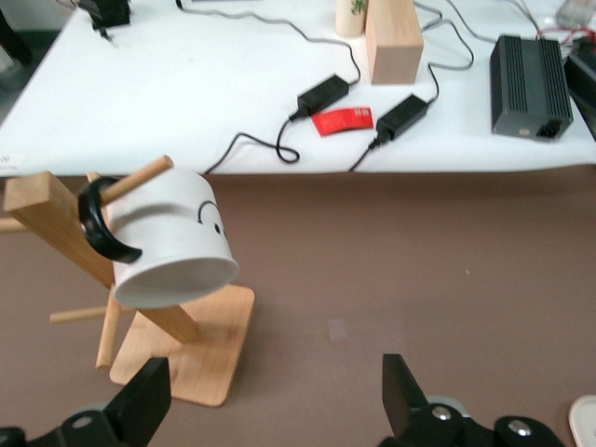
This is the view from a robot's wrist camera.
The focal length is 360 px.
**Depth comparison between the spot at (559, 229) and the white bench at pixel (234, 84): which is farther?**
The white bench at pixel (234, 84)

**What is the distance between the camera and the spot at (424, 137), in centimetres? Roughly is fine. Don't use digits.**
Seventy centimetres

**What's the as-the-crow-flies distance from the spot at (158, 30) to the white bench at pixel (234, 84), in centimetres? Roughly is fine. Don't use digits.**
Thirty-one centimetres

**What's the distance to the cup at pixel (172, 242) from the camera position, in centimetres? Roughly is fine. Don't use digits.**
Twenty-five centimetres

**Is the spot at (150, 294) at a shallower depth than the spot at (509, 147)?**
Yes

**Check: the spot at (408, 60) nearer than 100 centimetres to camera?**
Yes

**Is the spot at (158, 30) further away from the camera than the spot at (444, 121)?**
Yes

